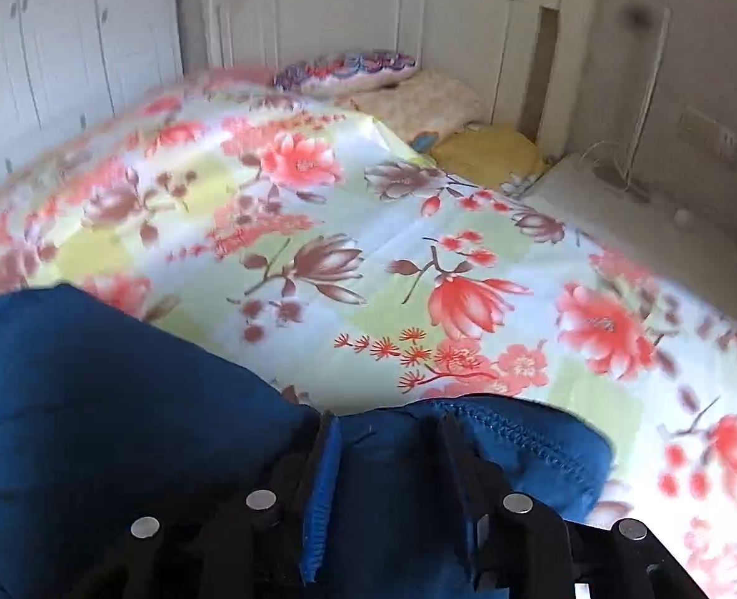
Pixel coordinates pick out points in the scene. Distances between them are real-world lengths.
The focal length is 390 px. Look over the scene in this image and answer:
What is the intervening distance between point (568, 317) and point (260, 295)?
0.660 feet

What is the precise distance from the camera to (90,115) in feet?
4.794

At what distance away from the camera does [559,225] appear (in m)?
0.307

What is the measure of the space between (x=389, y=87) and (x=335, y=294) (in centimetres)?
76.9

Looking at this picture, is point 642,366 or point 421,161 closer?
point 642,366

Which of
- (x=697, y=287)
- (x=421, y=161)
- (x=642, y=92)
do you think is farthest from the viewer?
(x=642, y=92)

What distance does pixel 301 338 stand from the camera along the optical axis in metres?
0.217

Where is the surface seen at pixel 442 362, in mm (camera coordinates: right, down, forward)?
(40, 34, 205)

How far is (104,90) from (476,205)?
213.6 cm

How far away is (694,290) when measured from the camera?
1.586 feet

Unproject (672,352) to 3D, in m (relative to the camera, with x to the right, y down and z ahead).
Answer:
(0.212, 0.032, 0.206)

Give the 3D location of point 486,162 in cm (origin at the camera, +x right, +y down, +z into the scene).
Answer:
(24.2, -29.1, 74.9)

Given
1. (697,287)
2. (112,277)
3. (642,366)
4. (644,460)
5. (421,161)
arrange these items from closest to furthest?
(644,460) < (642,366) < (112,277) < (421,161) < (697,287)

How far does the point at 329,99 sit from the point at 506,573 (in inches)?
34.80

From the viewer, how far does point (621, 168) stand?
29.43 inches

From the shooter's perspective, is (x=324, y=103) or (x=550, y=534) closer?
(x=550, y=534)

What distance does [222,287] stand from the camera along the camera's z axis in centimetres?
25.0

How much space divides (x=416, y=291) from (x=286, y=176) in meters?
0.184

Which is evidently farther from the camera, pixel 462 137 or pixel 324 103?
pixel 462 137

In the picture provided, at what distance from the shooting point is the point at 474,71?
0.875 metres

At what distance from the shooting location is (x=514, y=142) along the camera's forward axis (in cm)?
81.6

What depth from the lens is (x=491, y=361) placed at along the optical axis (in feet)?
0.673

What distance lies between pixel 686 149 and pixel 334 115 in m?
0.832
